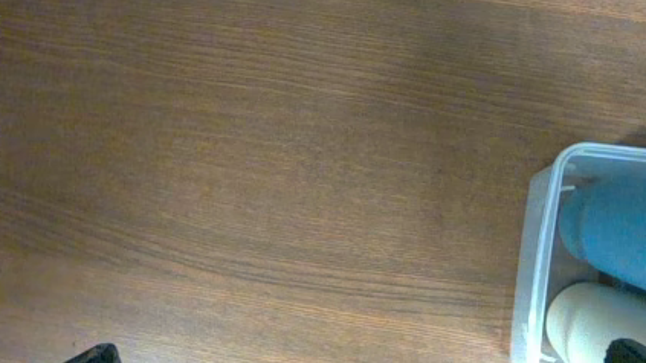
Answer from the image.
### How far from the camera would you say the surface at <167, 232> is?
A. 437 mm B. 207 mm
A

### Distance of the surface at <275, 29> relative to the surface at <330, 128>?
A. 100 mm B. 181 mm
A

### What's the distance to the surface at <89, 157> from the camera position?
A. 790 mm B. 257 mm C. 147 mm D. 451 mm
D

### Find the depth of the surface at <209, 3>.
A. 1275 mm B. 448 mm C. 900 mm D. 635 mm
B

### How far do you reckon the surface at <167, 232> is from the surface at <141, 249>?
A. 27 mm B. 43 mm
A

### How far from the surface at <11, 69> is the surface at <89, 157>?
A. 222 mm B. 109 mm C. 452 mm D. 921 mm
B

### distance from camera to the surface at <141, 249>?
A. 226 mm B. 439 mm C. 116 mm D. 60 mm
B

